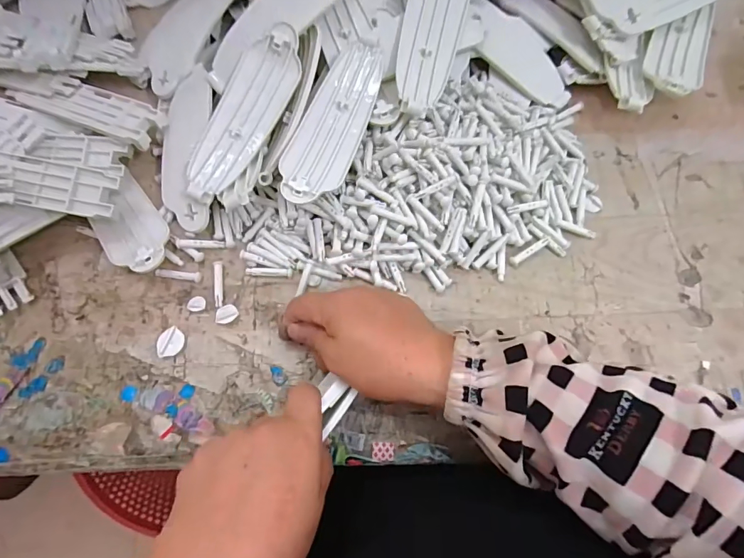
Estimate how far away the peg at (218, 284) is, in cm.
36.2
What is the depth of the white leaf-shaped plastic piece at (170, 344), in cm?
34.5
